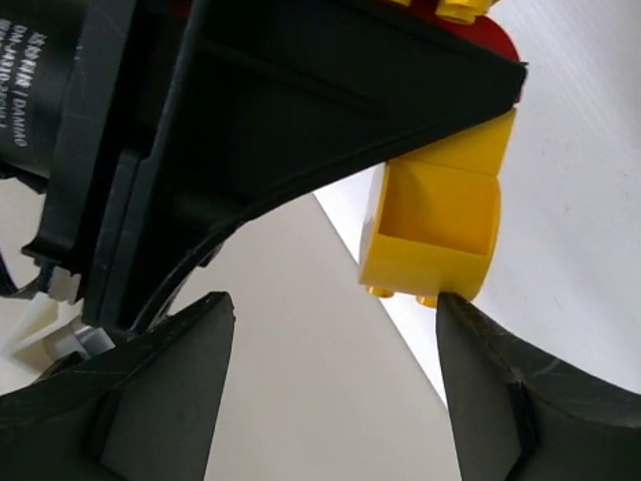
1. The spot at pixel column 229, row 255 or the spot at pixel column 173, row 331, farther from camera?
the spot at pixel column 229, row 255
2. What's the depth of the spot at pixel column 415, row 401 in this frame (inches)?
23.9 inches
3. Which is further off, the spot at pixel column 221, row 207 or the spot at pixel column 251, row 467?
the spot at pixel column 251, row 467
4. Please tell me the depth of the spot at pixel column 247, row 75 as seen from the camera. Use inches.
5.1 inches
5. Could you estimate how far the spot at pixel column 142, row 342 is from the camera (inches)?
4.2 inches
